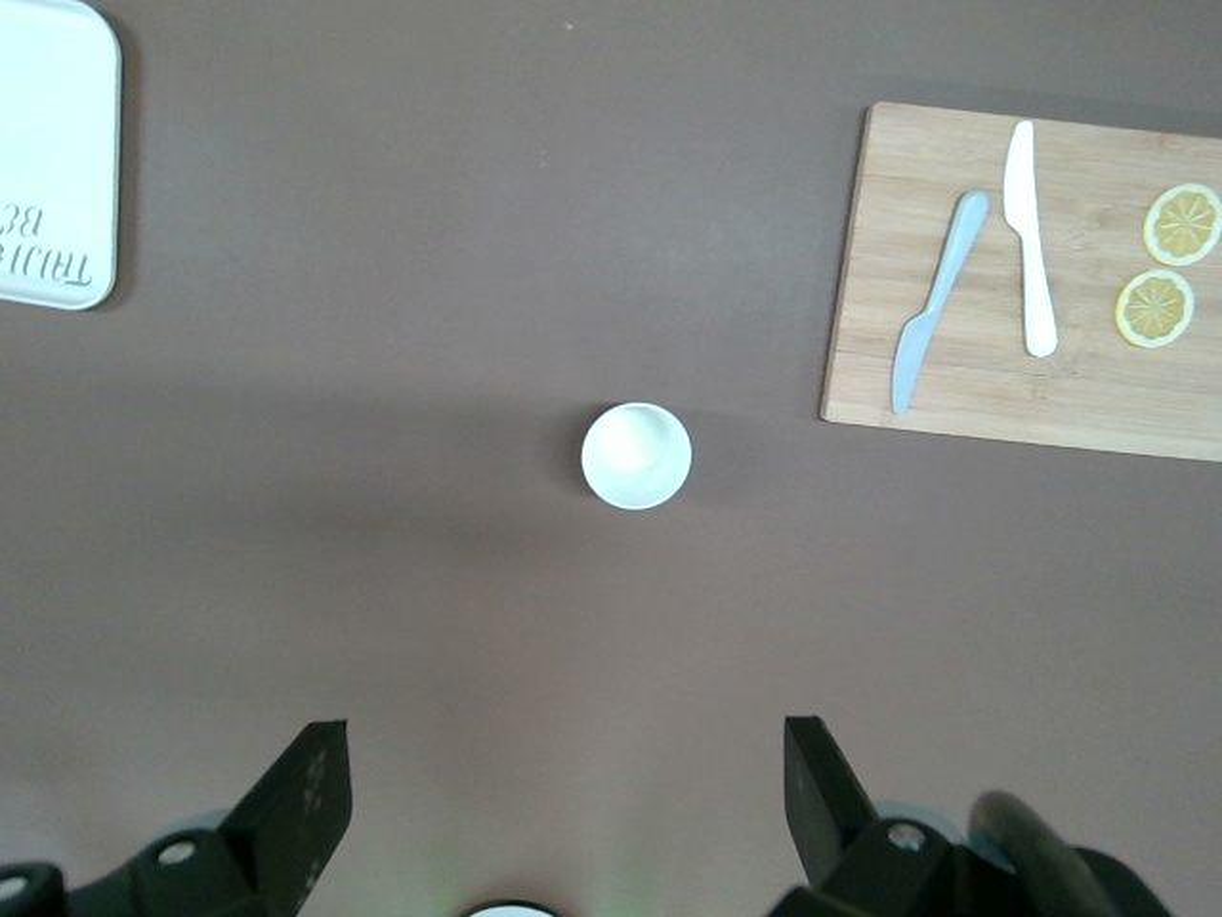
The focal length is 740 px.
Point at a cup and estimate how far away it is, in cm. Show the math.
Pixel: (638, 447)
Edge pixels: (583, 456), (690, 456)
Span in pixels = 690 - 583 = 107 px
True span ~ 7.6 cm
Depth = focal length * true span / span in pixels = 740 * 7.6 / 107 = 52.6 cm
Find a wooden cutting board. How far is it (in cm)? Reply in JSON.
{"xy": [1104, 392], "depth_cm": 58.8}
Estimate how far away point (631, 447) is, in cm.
53.1
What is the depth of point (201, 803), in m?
0.67
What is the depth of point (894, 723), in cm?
64.9
